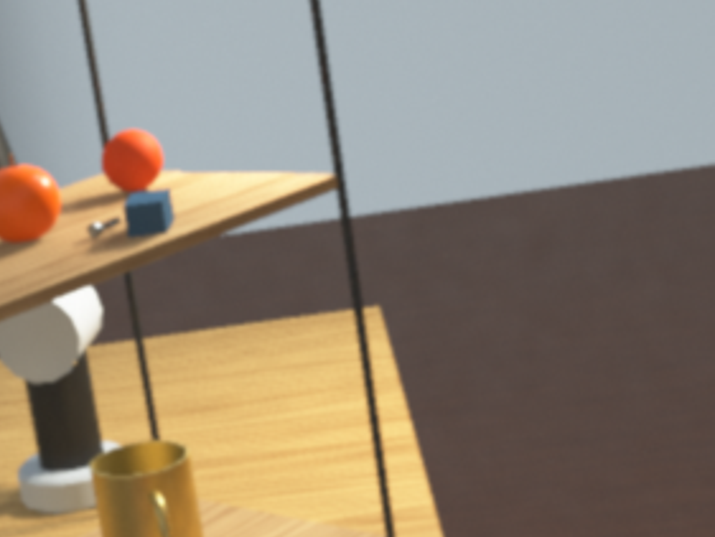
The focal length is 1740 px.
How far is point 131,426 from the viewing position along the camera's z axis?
189.8cm

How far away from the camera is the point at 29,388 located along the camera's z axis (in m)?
1.668

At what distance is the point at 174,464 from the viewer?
4.650 ft

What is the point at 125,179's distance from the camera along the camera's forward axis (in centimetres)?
144.1

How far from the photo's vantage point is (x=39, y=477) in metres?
1.669
